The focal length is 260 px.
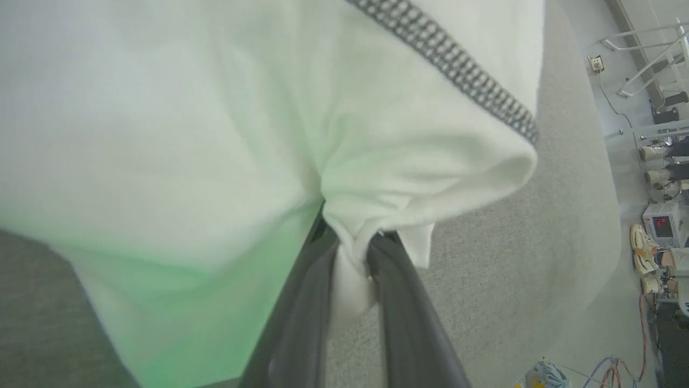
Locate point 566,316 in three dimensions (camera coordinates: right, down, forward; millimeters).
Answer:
(210, 126, 239)

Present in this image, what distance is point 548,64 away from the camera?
31.5 cm

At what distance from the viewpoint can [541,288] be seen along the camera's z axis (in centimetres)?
22.2

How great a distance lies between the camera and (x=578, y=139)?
324 mm

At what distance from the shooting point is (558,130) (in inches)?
11.60

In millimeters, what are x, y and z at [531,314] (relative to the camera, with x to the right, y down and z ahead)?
(155, 108, 211)

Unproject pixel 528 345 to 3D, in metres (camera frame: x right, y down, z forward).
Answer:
(0.150, 0.132, 0.206)

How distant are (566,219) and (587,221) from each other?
0.064m

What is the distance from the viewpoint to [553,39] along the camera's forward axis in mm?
345

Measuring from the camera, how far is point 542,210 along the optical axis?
0.239 metres

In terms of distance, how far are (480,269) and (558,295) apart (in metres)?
0.122

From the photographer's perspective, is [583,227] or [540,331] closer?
[540,331]

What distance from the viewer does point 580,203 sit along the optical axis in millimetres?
292

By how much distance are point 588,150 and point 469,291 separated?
308 mm

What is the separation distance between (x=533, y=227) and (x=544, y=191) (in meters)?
0.046

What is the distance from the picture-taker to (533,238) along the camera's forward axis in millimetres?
225

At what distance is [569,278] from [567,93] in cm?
23.5

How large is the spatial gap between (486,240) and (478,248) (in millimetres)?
12

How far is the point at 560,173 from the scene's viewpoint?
277mm
